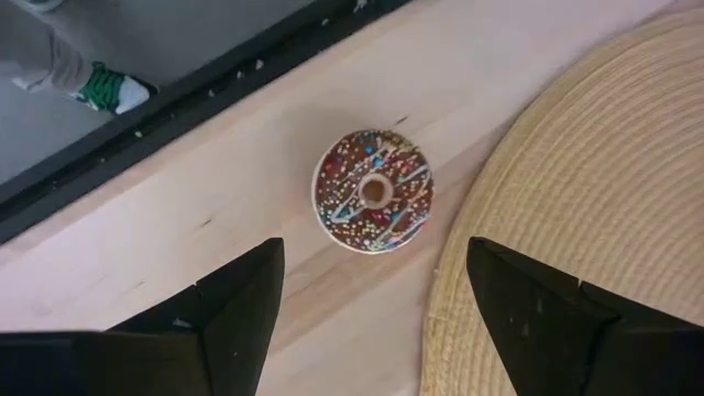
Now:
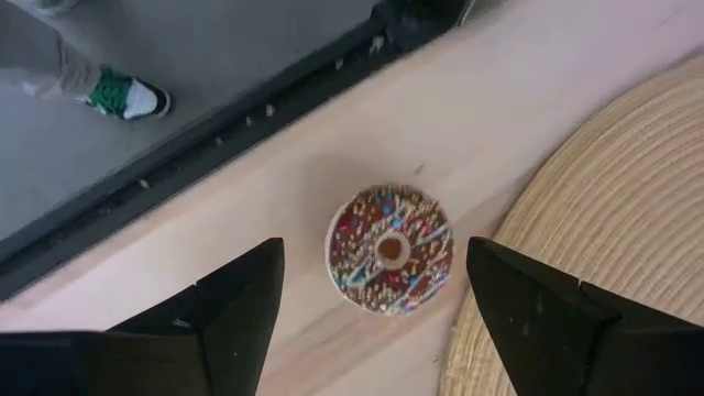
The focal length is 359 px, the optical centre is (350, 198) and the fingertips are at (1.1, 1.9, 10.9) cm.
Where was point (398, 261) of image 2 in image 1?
[381, 202]
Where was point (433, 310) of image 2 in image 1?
[417, 254]
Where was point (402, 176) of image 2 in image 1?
[385, 125]
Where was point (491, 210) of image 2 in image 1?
[470, 158]
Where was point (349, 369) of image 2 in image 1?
[336, 307]
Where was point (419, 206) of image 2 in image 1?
[400, 147]
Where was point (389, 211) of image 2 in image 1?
[372, 151]
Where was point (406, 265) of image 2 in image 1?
[388, 204]
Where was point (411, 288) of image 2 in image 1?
[394, 224]
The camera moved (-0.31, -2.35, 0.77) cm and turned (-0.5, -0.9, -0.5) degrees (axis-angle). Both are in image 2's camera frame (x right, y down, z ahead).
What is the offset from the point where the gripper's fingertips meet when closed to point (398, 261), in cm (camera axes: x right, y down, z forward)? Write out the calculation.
Match in image 1: (381, 202)
Lens distortion: small
Without the rotation = (381, 202) rotated by (0.5, 0.9, 0.5) degrees = (387, 199)
Disparity in y = 199 − 261 = -62 px
Pixels from centre = 199 − 198 = 1 px
Depth = (focal length × move down − pixels from centre × move ahead) ÷ disparity = (359 × (-2.35) − 1 × 0.77) ÷ (-62) = (-843.65 − 0.77) ÷ (-62) = -844.42 ÷ (-62) = 13.6 cm
Right of the camera = (x − centre x) × depth ÷ focal length = (398 − 350) × 13.6 ÷ 359 = 1.8 cm
Down from the camera = (y − centre y) × depth ÷ focal length = (261 − 198) × 13.6 ÷ 359 = 2.4 cm
From the fingertips = (right, down, depth) − fingertips = (1.8, 2.4, 13.6) − (1.1, 1.9, 10.9) = (0.7, 0.5, 2.7) cm
If I closed now, would that point be between the fingertips? no
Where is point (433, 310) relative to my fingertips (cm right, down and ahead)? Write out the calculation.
Match in image 1: (417, 254)
Lens distortion: small
Without the rotation = (417, 254) rotated by (0.5, 0.9, 0.5) degrees = (422, 252)
Disparity in y = 252 − 310 = -58 px
Pixels from centre = 252 − 198 = 54 px
Depth = (focal length × move down − pixels from centre × move ahead) ÷ disparity = (359 × (-2.35) − 54 × 0.77) ÷ (-58) = (-843.65 − 41.58) ÷ (-58) = -885.23 ÷ (-58) = 15.3 cm
Right of the camera = (x − centre x) × depth ÷ focal length = (433 − 350) × 15.3 ÷ 359 = 3.5 cm
Down from the camera = (y − centre y) × depth ÷ focal length = (310 − 198) × 15.3 ÷ 359 = 4.8 cm
From the fingertips = (right, down, depth) − fingertips = (3.5, 4.8, 15.3) − (1.1, 1.9, 10.9) = (2.4, 2.9, 4.4) cm
If I closed now, would that point be between the fingertips? no
